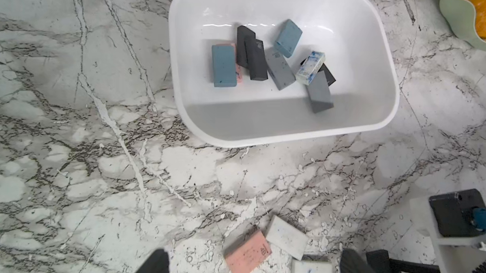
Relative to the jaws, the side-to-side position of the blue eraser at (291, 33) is 5 centimetres right.
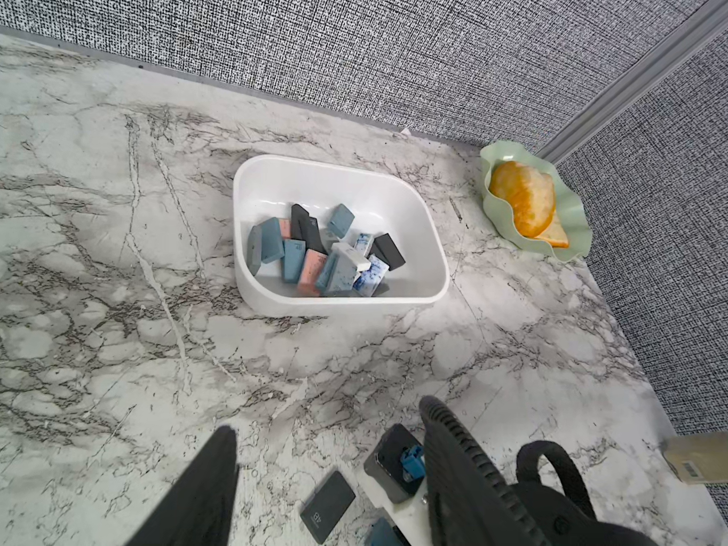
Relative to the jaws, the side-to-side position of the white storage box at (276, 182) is 5 centimetres left.
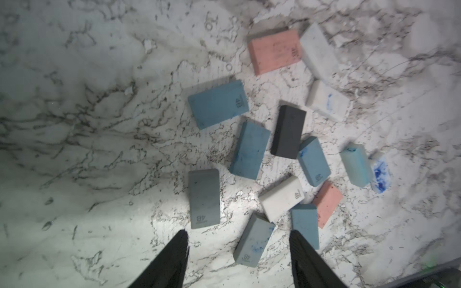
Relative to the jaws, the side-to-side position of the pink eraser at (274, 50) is 3 centimetres right.
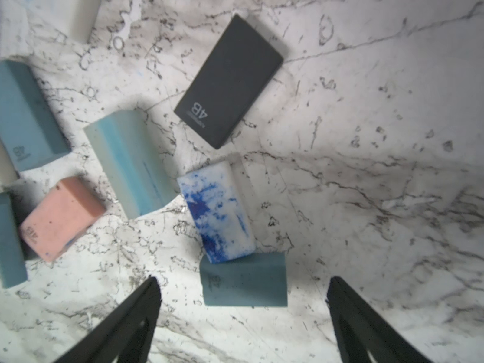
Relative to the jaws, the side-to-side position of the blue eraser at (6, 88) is 11 centimetres left.
